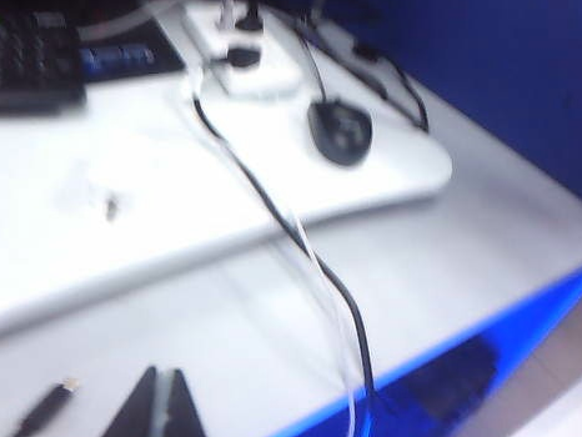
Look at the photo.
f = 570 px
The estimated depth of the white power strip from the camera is 64 cm.
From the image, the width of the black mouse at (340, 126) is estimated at 6 cm.
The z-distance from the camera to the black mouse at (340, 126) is 57 cm.
